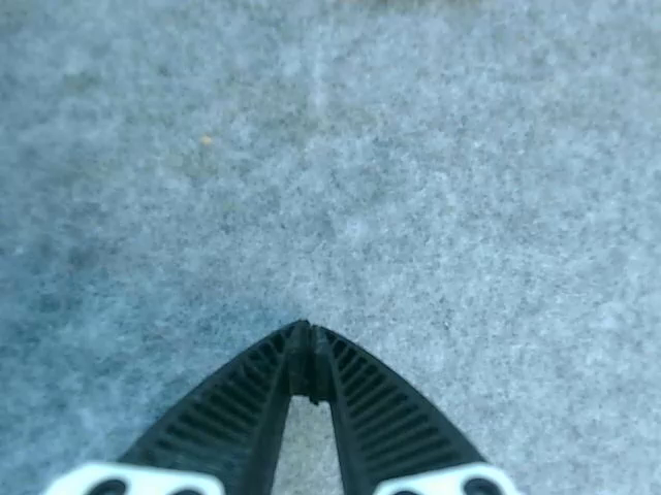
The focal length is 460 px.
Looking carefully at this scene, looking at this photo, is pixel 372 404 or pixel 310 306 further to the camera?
pixel 310 306

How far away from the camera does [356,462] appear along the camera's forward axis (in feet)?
0.263

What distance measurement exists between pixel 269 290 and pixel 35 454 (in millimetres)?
71

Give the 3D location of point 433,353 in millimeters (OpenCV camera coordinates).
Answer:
(26, 30, 131)

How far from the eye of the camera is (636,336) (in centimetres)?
13.8

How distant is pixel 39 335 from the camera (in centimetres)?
11.9

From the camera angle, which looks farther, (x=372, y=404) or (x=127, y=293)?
(x=127, y=293)

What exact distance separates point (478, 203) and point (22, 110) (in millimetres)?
125

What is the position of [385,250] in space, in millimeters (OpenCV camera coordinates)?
(12, 1, 132)

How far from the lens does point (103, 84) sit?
0.123 meters

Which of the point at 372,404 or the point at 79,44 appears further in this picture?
the point at 79,44

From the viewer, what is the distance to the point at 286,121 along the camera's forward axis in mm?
129

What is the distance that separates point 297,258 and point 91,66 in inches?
2.92

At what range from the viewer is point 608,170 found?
14.1 cm

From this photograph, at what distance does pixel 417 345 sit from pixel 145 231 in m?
0.080

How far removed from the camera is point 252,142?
12.8 centimetres

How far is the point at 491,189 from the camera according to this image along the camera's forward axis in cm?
13.6

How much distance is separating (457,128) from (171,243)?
0.086 metres

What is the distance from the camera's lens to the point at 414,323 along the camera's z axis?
132 millimetres

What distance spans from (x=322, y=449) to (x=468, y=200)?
0.262 feet

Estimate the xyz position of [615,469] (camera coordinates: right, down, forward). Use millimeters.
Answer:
(79, 64, 135)
